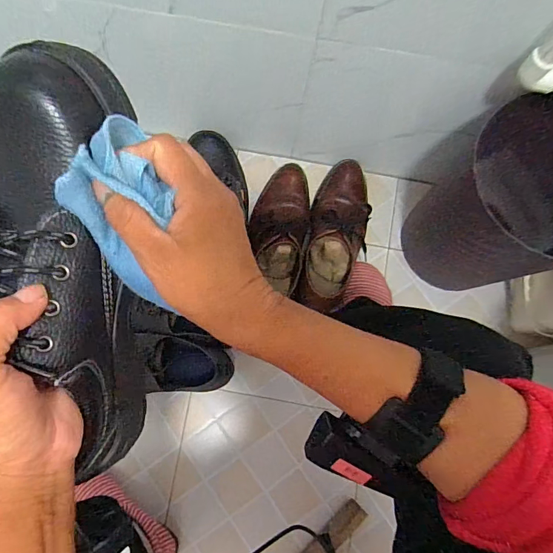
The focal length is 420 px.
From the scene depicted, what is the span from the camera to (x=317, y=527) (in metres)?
0.705

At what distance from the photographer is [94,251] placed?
0.807 feet

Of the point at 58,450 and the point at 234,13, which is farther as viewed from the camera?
the point at 234,13

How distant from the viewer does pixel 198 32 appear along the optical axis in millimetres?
755

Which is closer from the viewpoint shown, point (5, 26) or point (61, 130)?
point (61, 130)

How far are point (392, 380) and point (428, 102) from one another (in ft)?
2.009

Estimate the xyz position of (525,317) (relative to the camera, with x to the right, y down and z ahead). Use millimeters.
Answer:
(451, 78, 802)

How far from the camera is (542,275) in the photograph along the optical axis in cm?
74.9

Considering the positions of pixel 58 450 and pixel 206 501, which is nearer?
pixel 58 450

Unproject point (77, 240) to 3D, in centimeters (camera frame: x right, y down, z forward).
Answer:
(-11.5, -2.0, 23.8)

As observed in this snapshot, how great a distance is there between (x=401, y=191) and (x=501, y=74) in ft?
0.900

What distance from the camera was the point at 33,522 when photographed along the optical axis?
0.205m

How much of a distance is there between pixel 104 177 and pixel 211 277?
3.08 inches

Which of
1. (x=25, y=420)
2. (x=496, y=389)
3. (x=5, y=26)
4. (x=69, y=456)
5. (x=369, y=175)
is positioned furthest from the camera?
(x=369, y=175)

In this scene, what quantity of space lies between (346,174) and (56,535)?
0.723 m

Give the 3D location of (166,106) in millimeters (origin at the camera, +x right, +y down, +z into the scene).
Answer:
(-210, -316, 806)

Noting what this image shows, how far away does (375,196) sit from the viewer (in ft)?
2.844

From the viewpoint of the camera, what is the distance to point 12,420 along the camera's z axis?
194 millimetres

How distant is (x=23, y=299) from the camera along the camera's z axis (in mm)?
209

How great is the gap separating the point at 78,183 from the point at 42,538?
19.3 cm

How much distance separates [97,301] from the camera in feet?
0.834

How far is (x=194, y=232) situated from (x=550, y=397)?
0.211 meters

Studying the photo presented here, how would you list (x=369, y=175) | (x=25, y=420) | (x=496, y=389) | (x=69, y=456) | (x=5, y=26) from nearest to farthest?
(x=25, y=420)
(x=69, y=456)
(x=496, y=389)
(x=5, y=26)
(x=369, y=175)
